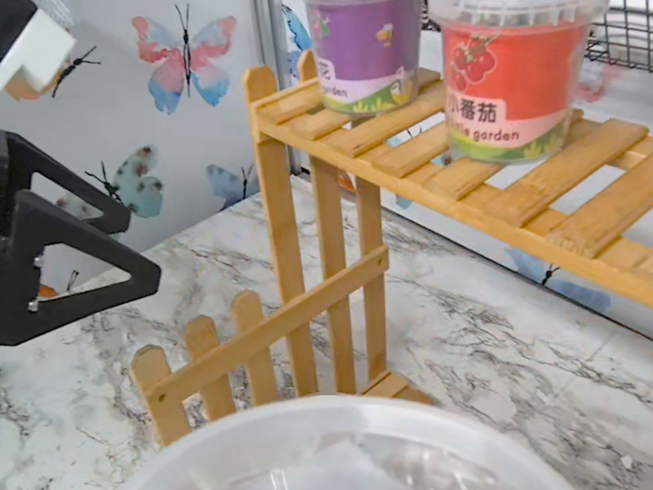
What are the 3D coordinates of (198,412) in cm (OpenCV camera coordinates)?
(-11.9, 14.7, 54.2)

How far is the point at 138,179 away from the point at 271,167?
508mm

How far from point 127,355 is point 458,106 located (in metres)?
0.47

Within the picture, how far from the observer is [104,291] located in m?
0.29

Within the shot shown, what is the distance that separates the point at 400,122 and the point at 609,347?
0.37 metres

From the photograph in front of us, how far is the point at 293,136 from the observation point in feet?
1.07

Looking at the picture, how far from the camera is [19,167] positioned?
33.5 cm

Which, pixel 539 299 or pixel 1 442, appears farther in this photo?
pixel 539 299

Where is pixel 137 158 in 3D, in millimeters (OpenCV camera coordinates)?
(-250, -103, 814)

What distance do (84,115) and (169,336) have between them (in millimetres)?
292

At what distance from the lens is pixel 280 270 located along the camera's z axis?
40.5 cm

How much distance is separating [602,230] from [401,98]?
0.14 metres

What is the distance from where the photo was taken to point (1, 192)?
0.998 ft

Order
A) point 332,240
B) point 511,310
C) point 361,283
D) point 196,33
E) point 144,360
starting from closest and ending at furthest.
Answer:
point 144,360 → point 332,240 → point 361,283 → point 511,310 → point 196,33

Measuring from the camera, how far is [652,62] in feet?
1.24

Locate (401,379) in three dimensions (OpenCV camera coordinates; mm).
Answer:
(69, 115, 526)

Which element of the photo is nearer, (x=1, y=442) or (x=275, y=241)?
(x=275, y=241)

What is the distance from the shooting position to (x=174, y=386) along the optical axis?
0.37 metres

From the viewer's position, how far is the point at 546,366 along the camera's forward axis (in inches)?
21.53

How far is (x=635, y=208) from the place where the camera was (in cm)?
22.6

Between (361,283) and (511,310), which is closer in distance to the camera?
(361,283)

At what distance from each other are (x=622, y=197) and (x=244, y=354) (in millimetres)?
256

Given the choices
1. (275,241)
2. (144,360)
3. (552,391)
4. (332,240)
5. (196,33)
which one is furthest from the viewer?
(196,33)
